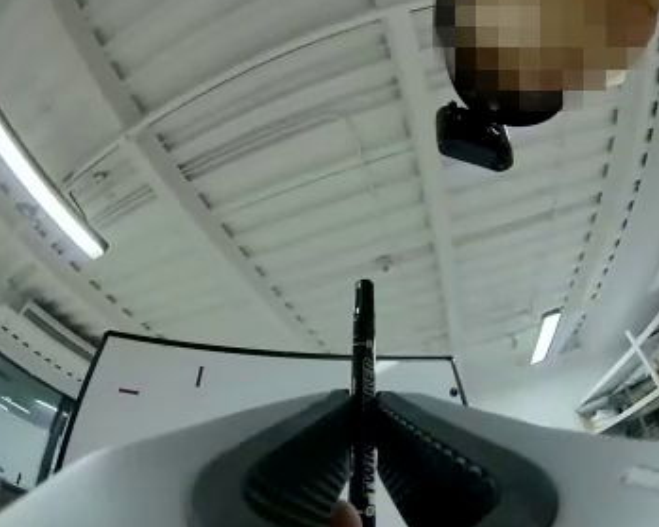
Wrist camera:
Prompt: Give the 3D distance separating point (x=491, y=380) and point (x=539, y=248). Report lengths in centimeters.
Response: 262.6 cm

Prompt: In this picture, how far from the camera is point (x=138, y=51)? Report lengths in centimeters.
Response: 121.8 cm

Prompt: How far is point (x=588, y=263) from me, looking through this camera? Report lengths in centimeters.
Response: 244.5 cm

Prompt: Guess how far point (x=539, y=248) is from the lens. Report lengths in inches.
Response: 90.0 in

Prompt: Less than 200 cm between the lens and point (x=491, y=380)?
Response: nope

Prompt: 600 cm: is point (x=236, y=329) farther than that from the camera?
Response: nope

